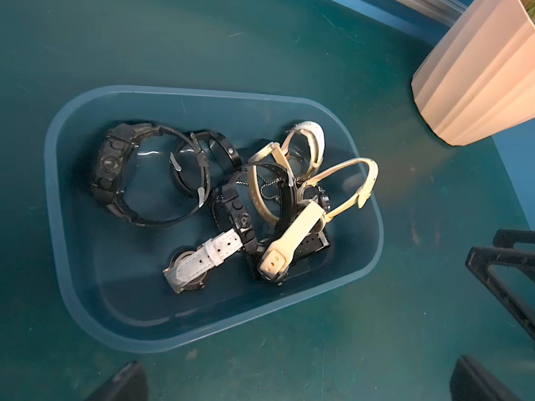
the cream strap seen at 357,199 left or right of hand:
right
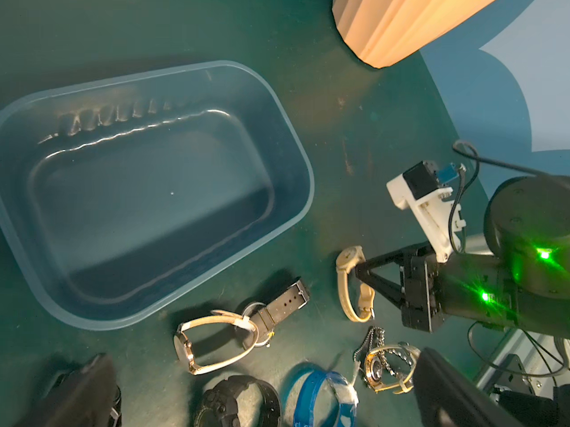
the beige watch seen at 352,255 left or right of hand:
right
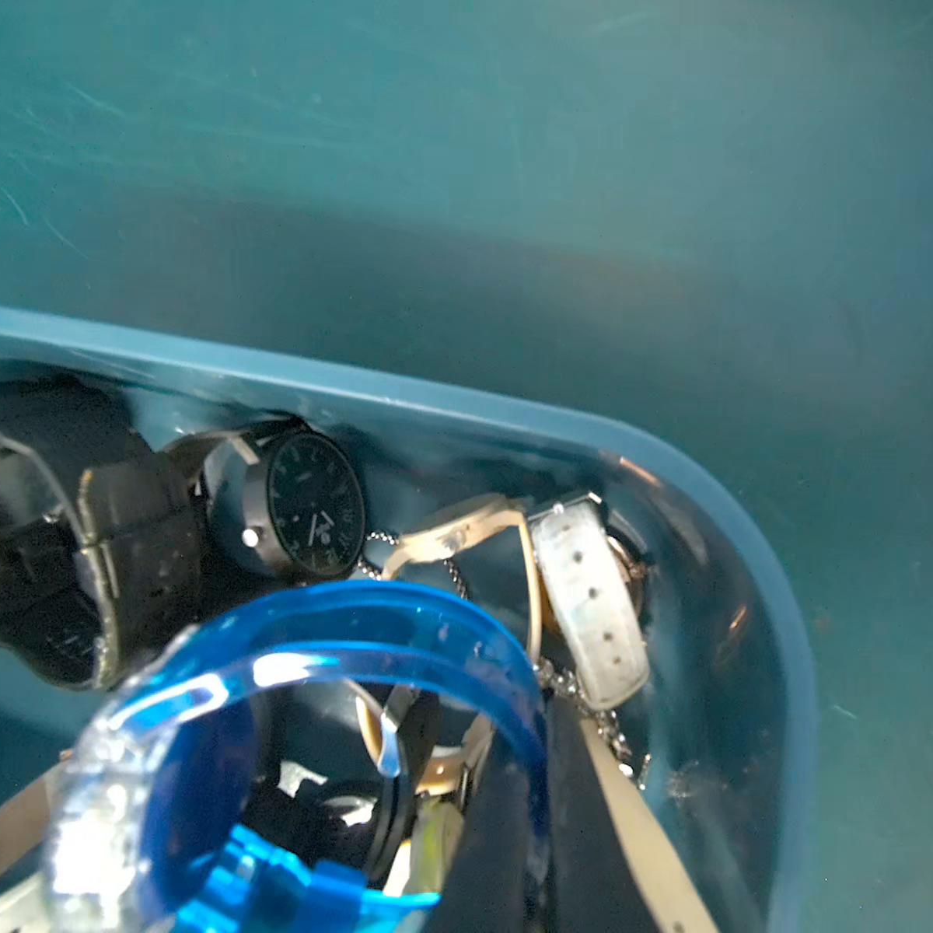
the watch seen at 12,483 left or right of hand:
left
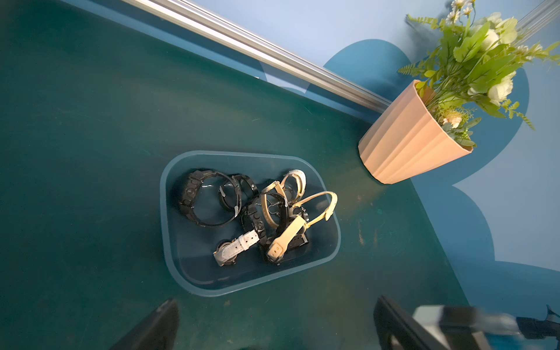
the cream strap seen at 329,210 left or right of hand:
right
